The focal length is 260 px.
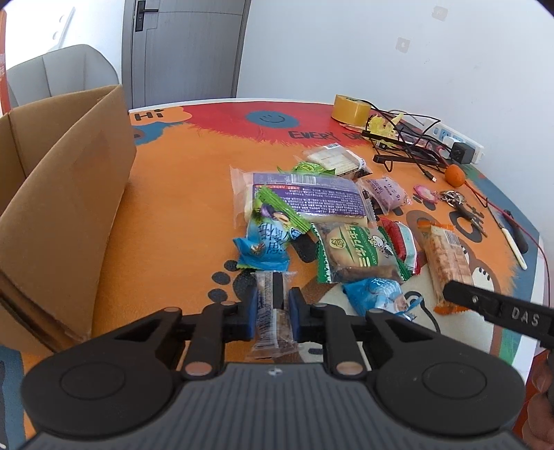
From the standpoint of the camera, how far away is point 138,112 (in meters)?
0.384

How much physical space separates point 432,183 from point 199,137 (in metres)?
0.373

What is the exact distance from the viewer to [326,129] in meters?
0.431

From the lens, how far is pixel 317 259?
7.36 inches

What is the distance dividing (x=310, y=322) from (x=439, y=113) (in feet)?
2.728

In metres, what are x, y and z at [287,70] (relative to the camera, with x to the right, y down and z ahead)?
(0.072, -0.886, 1.215)

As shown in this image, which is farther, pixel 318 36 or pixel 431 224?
pixel 318 36

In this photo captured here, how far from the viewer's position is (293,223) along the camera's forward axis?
0.197m

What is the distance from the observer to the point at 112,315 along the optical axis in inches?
5.42

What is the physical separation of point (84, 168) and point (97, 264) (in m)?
0.059

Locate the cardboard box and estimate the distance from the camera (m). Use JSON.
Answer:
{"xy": [65, 207], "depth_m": 0.096}

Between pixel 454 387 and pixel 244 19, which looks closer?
pixel 454 387

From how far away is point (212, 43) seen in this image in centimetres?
142.2

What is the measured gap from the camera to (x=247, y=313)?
10.2 cm

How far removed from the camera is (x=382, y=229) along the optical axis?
0.221 metres

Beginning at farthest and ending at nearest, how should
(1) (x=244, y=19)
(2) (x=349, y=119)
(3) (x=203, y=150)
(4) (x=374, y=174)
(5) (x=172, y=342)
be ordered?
(1) (x=244, y=19)
(2) (x=349, y=119)
(4) (x=374, y=174)
(3) (x=203, y=150)
(5) (x=172, y=342)

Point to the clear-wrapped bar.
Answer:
[271, 307]

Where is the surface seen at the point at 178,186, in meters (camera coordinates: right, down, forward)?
(-0.095, -0.045, 0.243)

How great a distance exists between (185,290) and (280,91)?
1435 millimetres
